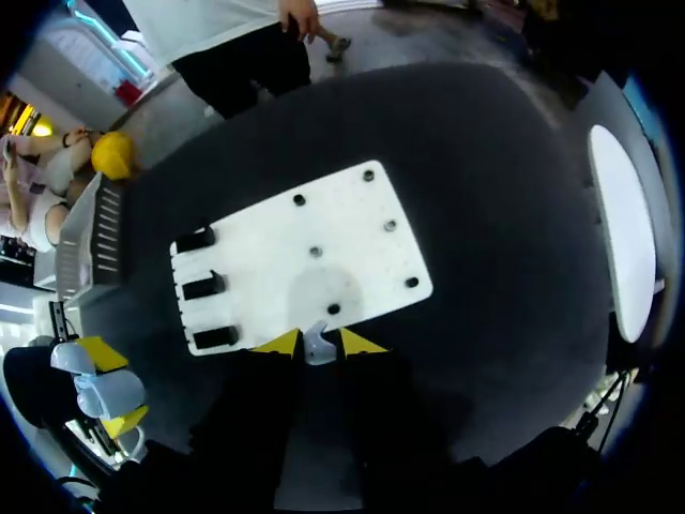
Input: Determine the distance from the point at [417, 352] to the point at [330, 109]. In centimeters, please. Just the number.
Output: 31.6
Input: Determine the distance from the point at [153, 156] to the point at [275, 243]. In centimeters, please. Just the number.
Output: 196.3
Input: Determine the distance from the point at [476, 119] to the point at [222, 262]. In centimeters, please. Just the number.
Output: 39.0
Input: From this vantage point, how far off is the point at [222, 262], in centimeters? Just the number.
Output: 24.5
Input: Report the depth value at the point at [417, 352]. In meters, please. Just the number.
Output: 0.199
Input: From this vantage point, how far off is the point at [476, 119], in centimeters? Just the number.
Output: 23.1
